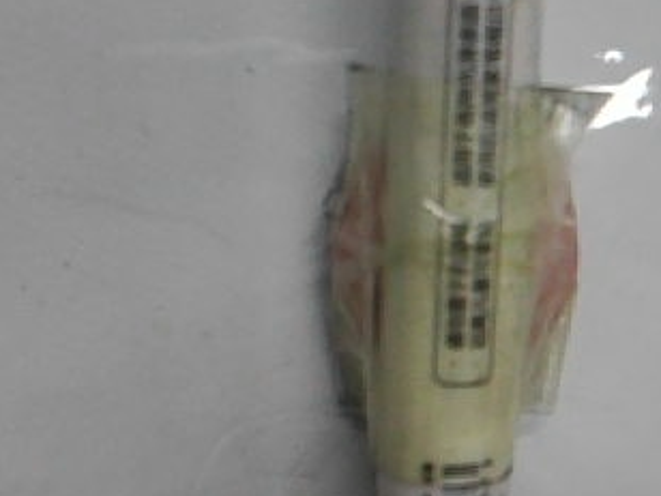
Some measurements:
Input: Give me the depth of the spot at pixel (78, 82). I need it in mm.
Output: Maybe 124 mm.
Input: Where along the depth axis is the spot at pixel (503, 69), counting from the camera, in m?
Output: The spot at pixel (503, 69) sits about 0.100 m away.
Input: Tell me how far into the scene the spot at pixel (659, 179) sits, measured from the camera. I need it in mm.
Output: Roughly 130 mm.
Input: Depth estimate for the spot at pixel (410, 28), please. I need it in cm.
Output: The camera is 10.2 cm from the spot at pixel (410, 28).
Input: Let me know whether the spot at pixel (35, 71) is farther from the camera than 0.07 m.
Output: Yes.
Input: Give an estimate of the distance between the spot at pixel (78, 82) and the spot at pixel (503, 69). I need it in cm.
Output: ~5.0 cm
